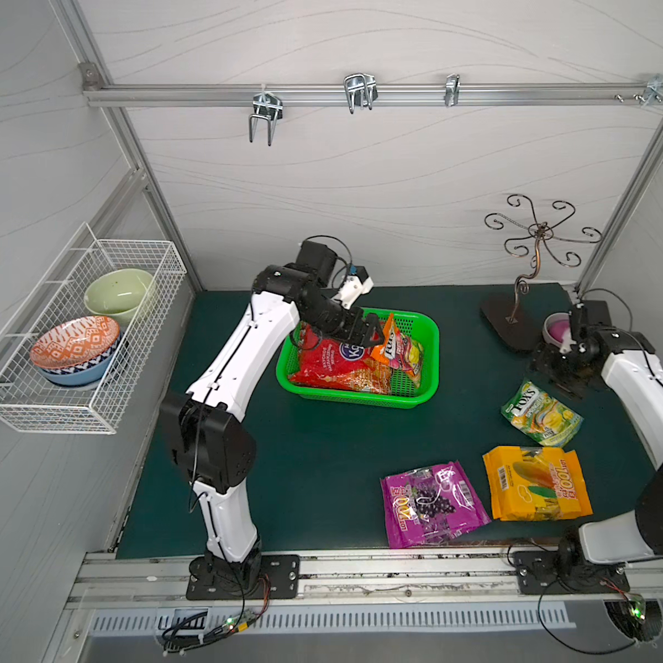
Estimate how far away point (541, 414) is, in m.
0.939
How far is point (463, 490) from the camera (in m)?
0.799
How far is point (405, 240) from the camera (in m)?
1.149
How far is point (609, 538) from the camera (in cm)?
59.3
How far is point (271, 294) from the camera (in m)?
0.575
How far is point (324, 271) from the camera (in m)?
0.679
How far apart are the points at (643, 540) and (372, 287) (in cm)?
55.6
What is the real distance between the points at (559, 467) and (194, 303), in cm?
107.4
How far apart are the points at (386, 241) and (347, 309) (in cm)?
46.1
